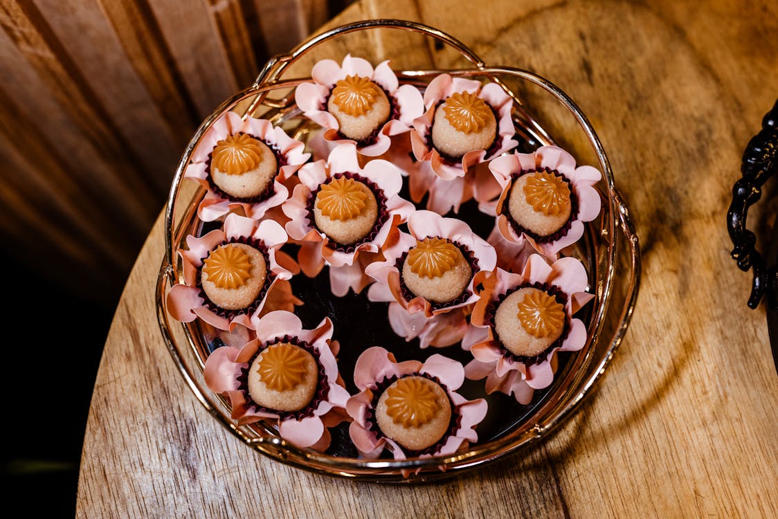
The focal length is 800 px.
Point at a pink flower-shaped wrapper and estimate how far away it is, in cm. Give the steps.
Pixel: (320, 241)
Opposite edges: (333, 293), (355, 146)
Apparent size = √((355 - 333)² + (293 - 146)²) = 149 px
Physical size ≈ 7.4 cm
Depth = focal length × physical size / apparent size = 800 × 7.4 / 149 = 39.7 cm
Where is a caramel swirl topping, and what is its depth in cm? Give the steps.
Pixel: (412, 402)
Opposite edges: (386, 401), (439, 405)
Apparent size = √((439 - 386)² + (405 - 401)²) = 53 px
Physical size ≈ 2.4 cm
Depth = focal length × physical size / apparent size = 800 × 2.4 / 53 = 36.2 cm
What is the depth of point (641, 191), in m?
0.428
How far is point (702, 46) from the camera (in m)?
0.461
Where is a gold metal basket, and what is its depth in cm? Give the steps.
Pixel: (591, 249)
Opposite edges: (167, 233), (634, 295)
Apparent size = √((634 - 167)² + (295 - 233)²) = 471 px
Physical size ≈ 22.5 cm
Depth = focal length × physical size / apparent size = 800 × 22.5 / 471 = 38.2 cm
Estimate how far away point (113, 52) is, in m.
0.509
